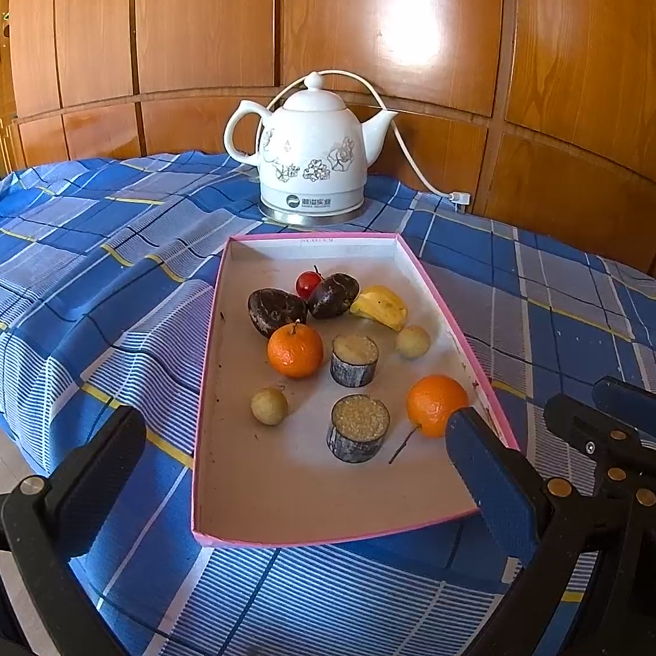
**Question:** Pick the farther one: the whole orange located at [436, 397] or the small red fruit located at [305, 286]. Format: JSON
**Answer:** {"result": "small red fruit"}

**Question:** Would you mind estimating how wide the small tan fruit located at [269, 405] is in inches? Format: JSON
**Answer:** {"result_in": 0.9}

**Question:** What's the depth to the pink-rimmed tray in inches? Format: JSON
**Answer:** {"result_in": 7.4}

